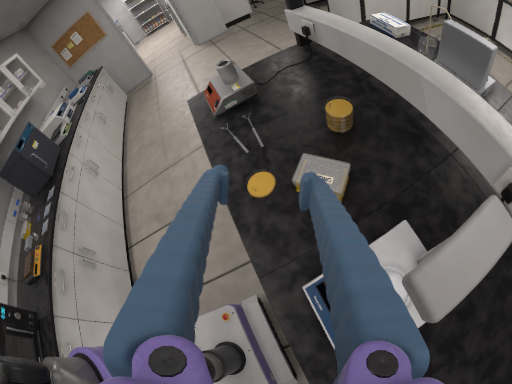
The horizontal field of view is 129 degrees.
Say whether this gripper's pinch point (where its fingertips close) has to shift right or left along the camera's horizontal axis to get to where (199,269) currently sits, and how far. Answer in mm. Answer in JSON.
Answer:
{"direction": "left", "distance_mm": 39}

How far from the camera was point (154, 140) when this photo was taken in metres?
2.437

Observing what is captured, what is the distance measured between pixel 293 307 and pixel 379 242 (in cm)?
24.5

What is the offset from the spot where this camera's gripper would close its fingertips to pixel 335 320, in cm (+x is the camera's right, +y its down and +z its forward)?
(2.5, 6.6, -21.5)

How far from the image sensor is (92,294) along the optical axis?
3.615 feet

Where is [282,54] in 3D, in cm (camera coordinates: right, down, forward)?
(13.1, -67.8, 97.4)

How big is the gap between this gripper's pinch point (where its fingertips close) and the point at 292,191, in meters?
0.331

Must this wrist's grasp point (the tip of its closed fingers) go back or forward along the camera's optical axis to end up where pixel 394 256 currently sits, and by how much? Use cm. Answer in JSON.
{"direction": "forward", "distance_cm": 10.2}

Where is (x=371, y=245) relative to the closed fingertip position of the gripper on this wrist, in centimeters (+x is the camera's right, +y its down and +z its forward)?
(23.5, 12.2, 13.1)

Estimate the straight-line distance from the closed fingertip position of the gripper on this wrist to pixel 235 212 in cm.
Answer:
35.8

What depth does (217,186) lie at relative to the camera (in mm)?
239

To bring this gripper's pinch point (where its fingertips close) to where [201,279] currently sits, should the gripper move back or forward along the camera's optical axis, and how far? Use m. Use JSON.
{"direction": "back", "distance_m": 0.193}

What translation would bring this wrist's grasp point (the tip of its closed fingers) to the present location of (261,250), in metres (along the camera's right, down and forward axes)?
(0.003, 0.158, 0.269)

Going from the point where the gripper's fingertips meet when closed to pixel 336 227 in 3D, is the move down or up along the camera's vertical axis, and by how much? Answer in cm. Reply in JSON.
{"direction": "down", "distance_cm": 3.0}

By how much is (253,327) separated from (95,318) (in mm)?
991

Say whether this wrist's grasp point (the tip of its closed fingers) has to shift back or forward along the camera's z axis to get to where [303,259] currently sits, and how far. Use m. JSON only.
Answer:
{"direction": "forward", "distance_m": 0.224}

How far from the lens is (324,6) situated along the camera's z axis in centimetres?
302.3

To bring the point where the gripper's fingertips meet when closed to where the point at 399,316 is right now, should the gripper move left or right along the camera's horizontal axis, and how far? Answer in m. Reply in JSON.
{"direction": "right", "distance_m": 0.039}

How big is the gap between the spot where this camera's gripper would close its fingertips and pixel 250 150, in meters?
0.455

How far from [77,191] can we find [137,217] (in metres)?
0.661
